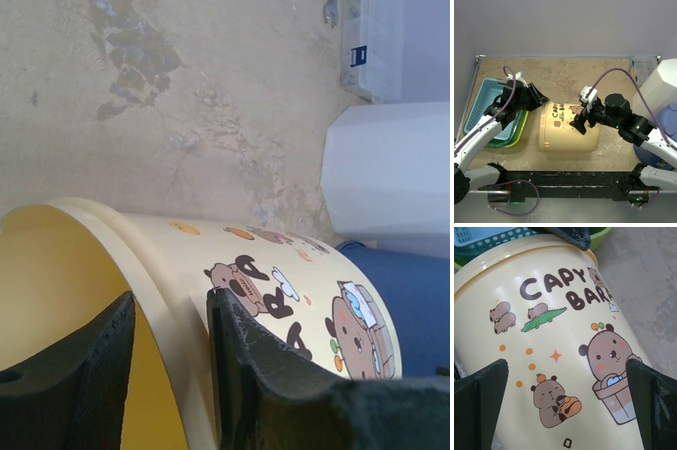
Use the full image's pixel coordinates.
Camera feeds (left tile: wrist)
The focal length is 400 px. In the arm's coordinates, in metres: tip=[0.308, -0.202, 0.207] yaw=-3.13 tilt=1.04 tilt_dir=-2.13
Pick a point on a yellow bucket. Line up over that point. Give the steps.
Yellow bucket: at (48, 281)
Where the gripper would land: (176, 296)
Offset right in the image ≈ 0.006 m (measured parallel to the ground, though from here the point appears left of the landing spot)
Offset up in the image ≈ -0.010 m (measured parallel to the ground, though from here the point appears above the landing spot)
Image right, in the arm's axes = (cos(yaw), sin(yaw)) = (cos(-3.13), sin(-3.13)) = (-1.000, -0.012)
Image up, in the arm's axes = (-sin(yaw), cos(yaw)) = (0.012, -1.000)
Move = offset right * image right + offset up * image up = 0.006 * (-1.000, -0.012) + (-0.010) * (0.012, -1.000) = (-0.006, 0.010) m
Target = tip + move = (0.308, -0.202) + (-0.006, 0.010) = (0.302, -0.192) m
Distance to move = sqrt((-0.006)^2 + 0.010^2) = 0.012 m
Lined up already (within 0.02 m)? 0.012 < 0.02, so yes
